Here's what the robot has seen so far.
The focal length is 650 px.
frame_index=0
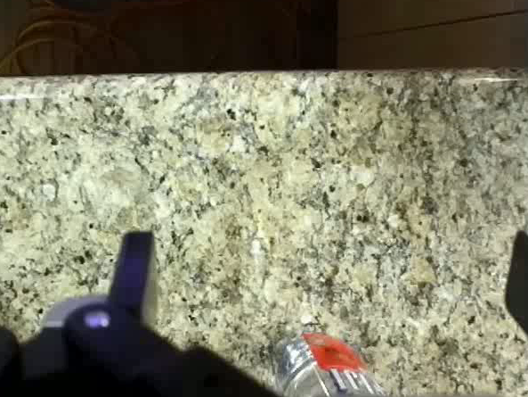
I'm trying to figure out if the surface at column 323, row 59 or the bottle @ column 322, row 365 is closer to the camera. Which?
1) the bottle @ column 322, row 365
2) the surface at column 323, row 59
1
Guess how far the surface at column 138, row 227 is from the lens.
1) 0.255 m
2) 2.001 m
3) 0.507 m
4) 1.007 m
3
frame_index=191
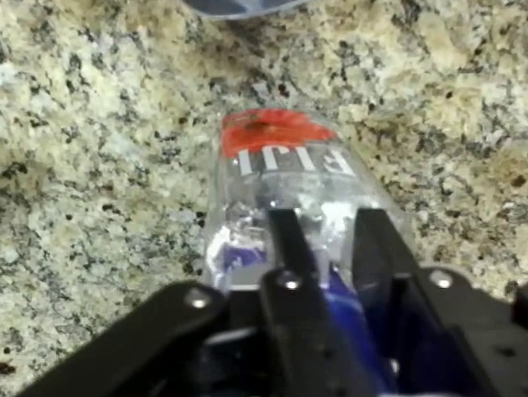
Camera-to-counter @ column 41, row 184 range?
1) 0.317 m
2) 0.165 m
1
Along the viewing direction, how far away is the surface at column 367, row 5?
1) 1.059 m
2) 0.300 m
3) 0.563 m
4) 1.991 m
2
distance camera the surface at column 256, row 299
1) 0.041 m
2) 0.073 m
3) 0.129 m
3
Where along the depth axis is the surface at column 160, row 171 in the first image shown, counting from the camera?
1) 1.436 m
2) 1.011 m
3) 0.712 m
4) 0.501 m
4
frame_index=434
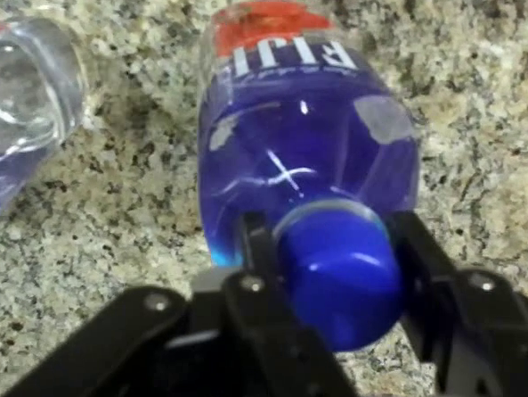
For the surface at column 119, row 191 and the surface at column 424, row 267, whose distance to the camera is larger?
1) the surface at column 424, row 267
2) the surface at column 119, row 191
2
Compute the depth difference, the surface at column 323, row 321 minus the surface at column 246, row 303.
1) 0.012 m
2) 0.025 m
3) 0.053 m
2
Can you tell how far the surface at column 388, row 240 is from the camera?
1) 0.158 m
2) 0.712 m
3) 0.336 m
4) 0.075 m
1
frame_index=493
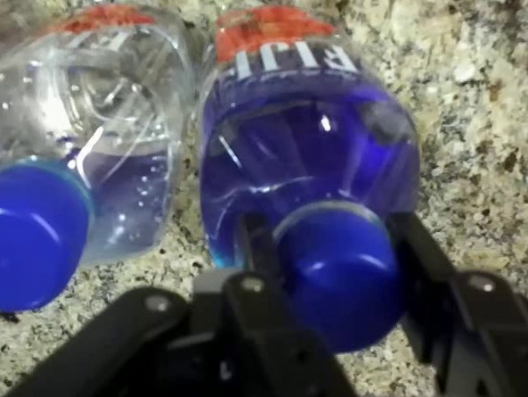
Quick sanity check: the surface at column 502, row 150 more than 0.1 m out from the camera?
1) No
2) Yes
2
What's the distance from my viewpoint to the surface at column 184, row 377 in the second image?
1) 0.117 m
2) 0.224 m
1
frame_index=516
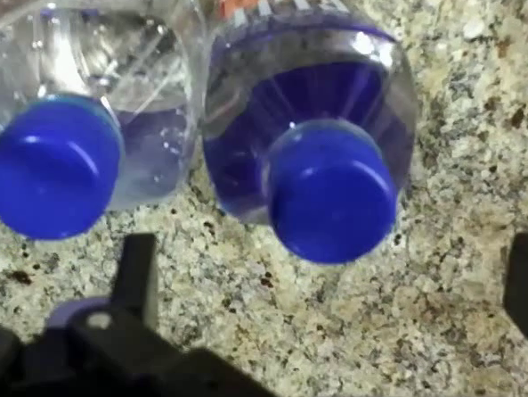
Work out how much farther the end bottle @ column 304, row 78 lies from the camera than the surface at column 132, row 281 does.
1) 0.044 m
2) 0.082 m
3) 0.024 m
1
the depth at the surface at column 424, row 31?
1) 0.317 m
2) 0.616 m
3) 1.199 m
1
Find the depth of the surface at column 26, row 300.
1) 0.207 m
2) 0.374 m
2
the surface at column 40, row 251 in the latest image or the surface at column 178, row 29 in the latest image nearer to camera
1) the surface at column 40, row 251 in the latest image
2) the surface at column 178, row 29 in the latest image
2
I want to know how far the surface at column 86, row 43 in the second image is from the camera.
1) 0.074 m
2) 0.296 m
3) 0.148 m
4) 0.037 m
2
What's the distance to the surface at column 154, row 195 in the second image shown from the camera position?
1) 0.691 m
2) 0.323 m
2
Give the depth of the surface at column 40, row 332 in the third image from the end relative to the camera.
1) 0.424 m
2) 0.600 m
1
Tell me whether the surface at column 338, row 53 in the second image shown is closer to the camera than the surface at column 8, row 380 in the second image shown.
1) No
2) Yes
2
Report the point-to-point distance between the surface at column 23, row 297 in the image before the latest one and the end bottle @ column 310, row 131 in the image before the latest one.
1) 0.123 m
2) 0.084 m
2
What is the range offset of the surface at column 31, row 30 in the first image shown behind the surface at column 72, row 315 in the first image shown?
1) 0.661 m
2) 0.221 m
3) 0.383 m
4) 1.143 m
4
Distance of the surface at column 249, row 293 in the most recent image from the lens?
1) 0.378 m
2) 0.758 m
1
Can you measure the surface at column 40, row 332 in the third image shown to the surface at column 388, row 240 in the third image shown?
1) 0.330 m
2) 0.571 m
1
